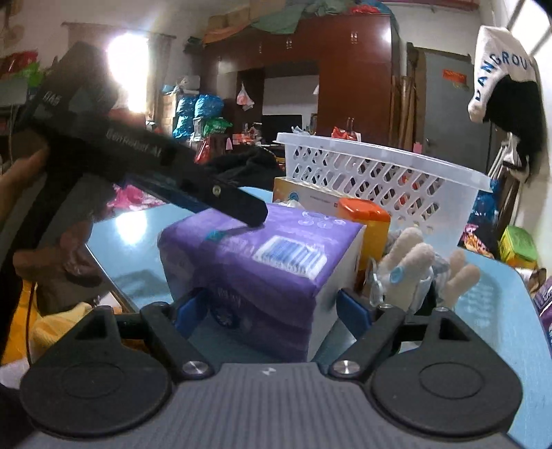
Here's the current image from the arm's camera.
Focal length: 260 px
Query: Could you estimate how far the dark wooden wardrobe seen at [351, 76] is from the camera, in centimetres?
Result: 207.1
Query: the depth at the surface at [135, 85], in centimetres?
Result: 263.0
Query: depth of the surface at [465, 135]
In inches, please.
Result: 73.2
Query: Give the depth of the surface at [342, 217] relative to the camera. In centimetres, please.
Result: 21.8
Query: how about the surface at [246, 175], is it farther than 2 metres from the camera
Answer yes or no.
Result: No
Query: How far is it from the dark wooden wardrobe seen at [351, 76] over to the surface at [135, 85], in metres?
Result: 2.677
